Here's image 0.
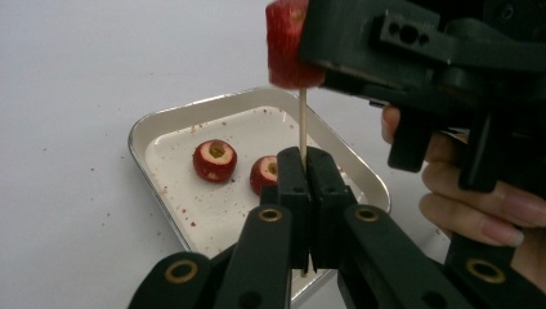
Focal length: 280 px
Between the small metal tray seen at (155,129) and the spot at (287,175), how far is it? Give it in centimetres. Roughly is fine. A string stretched from the spot at (287,175) to the small metal tray seen at (155,129) would measure 15 cm.
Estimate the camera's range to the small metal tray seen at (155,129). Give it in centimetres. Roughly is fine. The depth of the small metal tray seen at (155,129) is 20 cm.
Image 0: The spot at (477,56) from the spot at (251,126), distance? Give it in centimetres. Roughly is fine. A straight line from the spot at (477,56) to the spot at (251,126) would be 18 cm long.
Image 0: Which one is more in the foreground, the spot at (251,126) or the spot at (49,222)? Depth-wise, of the spot at (251,126) and the spot at (49,222), the nearer is the spot at (49,222).
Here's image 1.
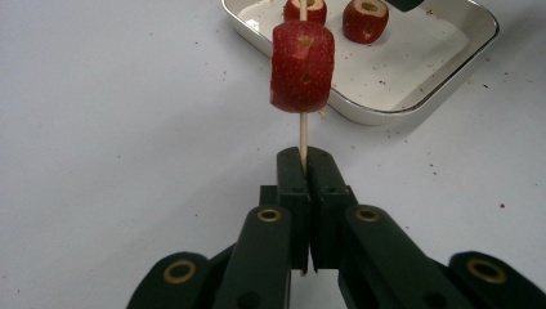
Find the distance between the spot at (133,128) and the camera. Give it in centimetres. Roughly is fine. Relative to the camera, the spot at (133,128) sits at a depth of 15 cm.
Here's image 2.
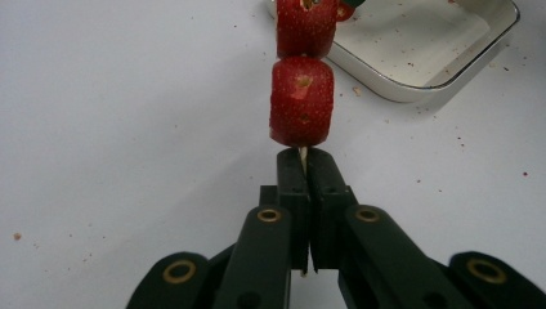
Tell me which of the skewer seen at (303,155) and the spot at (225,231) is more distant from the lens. Checking the skewer seen at (303,155) against the spot at (225,231), the farther from the camera turns out to be the spot at (225,231).
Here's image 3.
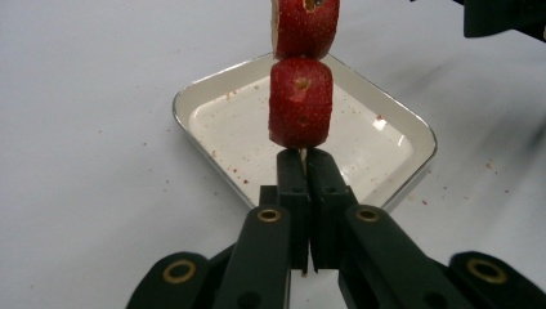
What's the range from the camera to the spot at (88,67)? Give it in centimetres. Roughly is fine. Along the camera's viewing axis, the spot at (88,67) is 23 cm out.
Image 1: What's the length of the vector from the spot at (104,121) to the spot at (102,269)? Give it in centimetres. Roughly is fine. Going straight from the spot at (104,121) to the spot at (102,269) covers 8 cm.
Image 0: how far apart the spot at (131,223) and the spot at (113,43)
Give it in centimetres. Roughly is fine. A straight line from the spot at (131,223) to the spot at (113,43) would be 19 cm long.
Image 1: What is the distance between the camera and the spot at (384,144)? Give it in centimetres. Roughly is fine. As far as I can tell, the spot at (384,144) is 15 cm from the camera.
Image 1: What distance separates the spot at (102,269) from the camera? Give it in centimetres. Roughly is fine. The camera's distance to the spot at (102,269) comes out to 11 cm.
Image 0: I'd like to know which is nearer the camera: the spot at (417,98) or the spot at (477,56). Out of the spot at (417,98) and the spot at (477,56), closest to the camera is the spot at (477,56).
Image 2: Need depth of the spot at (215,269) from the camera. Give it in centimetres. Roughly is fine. The scene depth at the spot at (215,269) is 6 cm.
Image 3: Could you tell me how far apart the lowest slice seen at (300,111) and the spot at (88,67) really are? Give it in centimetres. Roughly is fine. The real-world distance between the lowest slice seen at (300,111) and the spot at (88,67) is approximately 22 cm.
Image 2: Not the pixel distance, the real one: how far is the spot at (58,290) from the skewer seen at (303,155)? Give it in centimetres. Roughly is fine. The skewer seen at (303,155) lies at a distance from the spot at (58,290) of about 11 cm.
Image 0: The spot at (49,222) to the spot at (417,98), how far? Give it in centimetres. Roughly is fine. distance from the spot at (49,222) to the spot at (417,98) is roughly 20 cm
